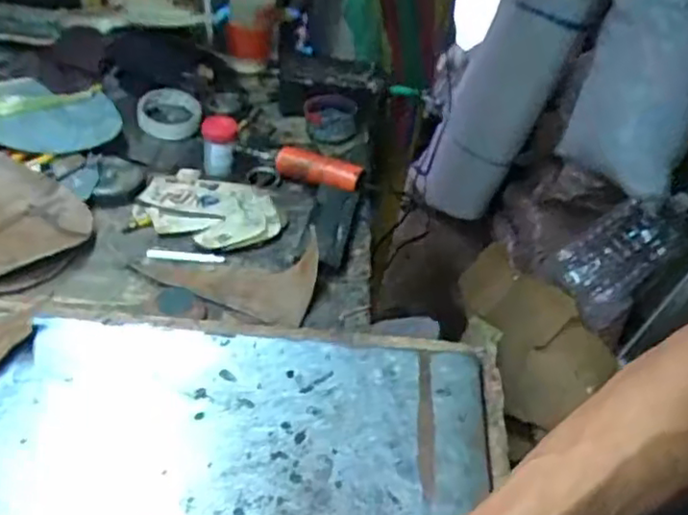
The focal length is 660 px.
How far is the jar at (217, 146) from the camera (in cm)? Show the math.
Edges: (219, 114), (219, 178)
True size ≈ 8.3 cm
Size in pixels = 178 - 114 = 64 px
Depth = focal length · true size / size in pixels = 660 · 8.3 / 64 = 85.6 cm
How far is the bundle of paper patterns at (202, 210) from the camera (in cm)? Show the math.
Edges: (141, 193), (280, 232)
True size ≈ 16.7 cm
Size in pixels = √((280 - 141)² + (232 - 193)²) = 144 px
Depth = focal length · true size / size in pixels = 660 · 16.7 / 144 = 76.5 cm
